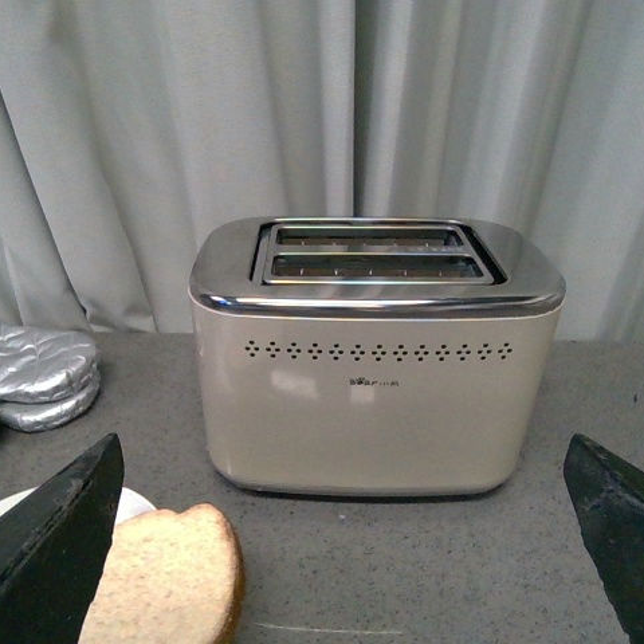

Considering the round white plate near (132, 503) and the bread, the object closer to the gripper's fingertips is the bread.
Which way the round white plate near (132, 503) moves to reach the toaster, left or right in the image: right.
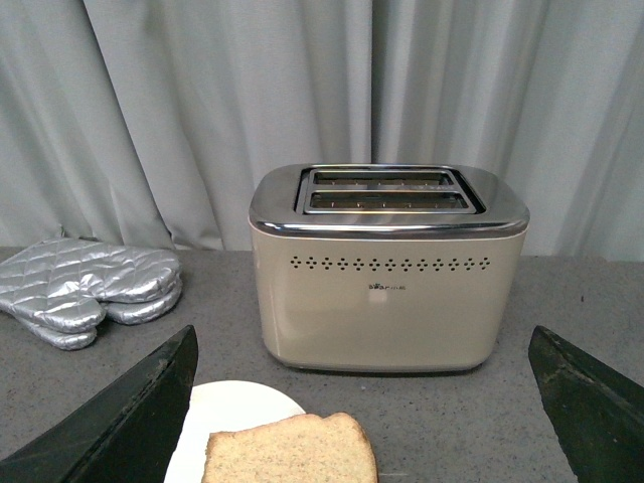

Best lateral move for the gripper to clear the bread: right.
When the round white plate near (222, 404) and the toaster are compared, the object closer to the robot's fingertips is the toaster.
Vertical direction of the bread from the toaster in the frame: down
